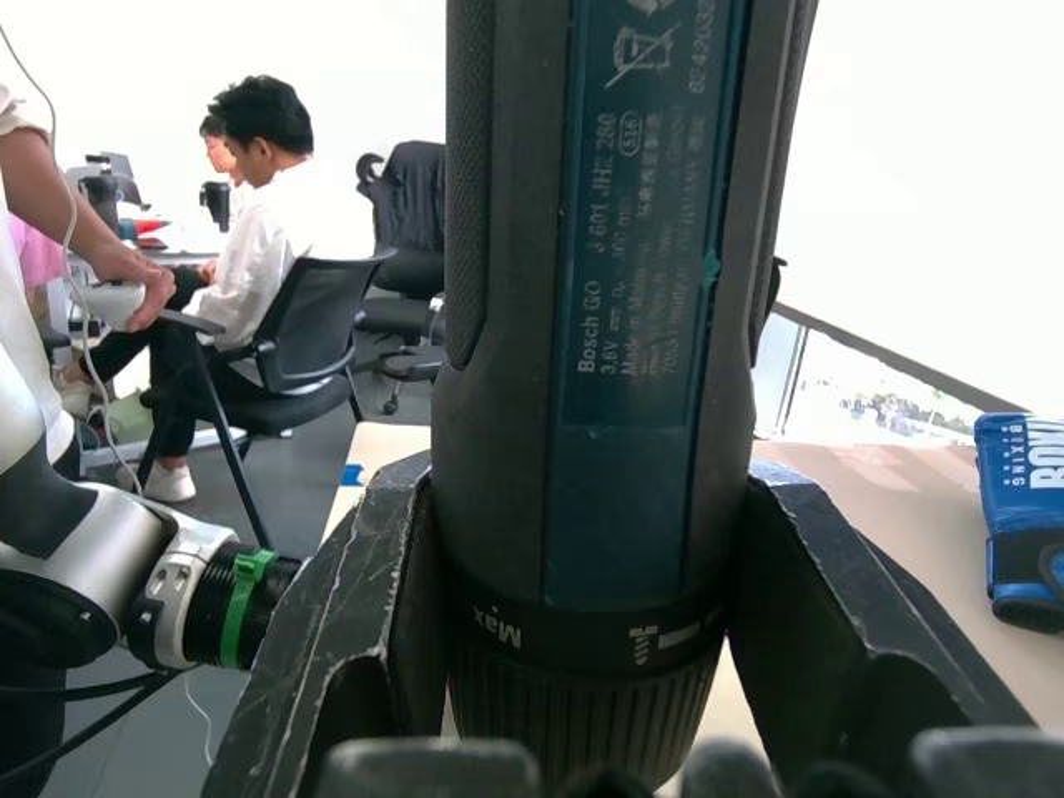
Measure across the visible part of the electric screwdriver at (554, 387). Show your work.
Actual size ≈ 3.3 cm
Endpoints: (438, 383), (752, 395)
Apparent size = √((752 - 438)² + (395 - 383)²) = 314 px
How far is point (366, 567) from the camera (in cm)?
6.4
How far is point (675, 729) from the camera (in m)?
0.08
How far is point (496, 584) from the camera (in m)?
0.07
